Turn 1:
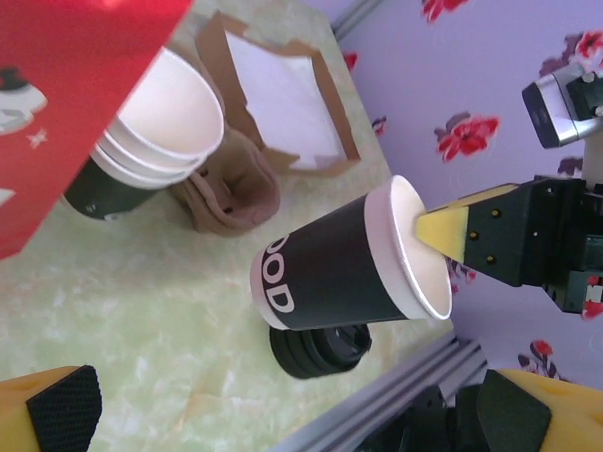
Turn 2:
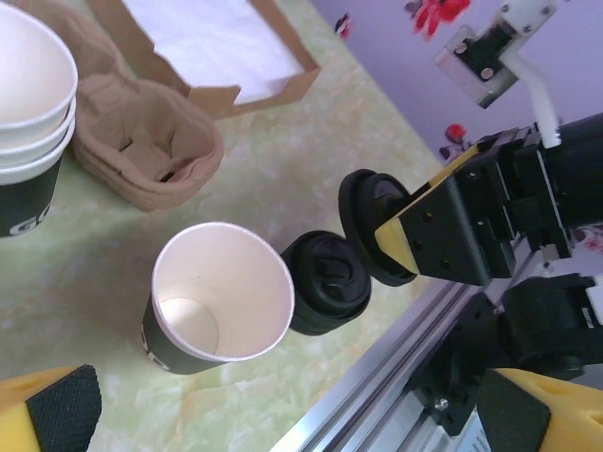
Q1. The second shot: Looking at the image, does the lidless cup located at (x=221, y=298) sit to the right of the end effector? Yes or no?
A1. no

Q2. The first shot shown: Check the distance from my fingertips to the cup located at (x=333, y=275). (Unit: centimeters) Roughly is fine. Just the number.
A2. 13

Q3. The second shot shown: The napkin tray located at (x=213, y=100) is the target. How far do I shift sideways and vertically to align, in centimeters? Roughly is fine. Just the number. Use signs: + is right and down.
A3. -8, +0

